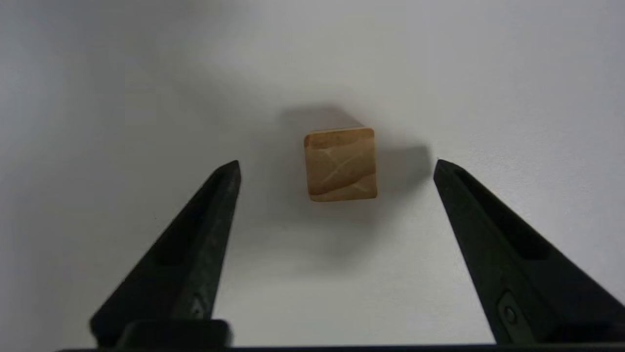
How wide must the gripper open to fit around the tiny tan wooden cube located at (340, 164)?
1.0 inches

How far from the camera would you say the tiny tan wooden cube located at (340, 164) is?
4.4 inches

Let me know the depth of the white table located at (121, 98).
5.5 inches

